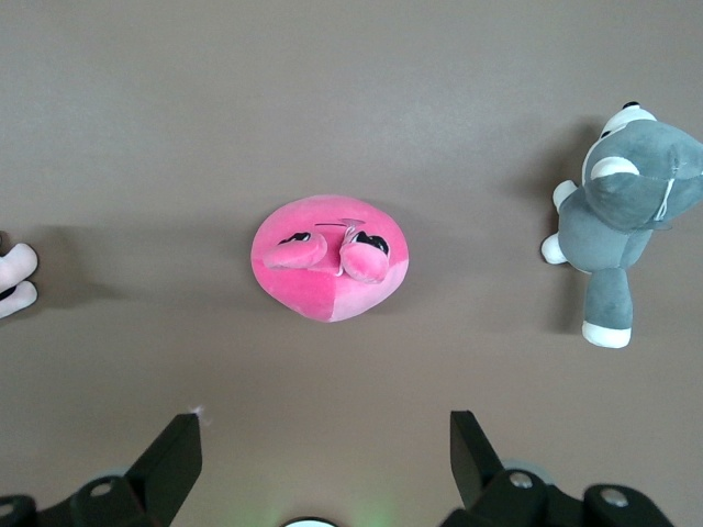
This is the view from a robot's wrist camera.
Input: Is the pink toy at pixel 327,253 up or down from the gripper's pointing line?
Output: Move the gripper up.
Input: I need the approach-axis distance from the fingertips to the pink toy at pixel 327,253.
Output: Estimated 26.7 centimetres.
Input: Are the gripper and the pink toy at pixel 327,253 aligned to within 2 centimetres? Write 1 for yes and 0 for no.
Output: 0
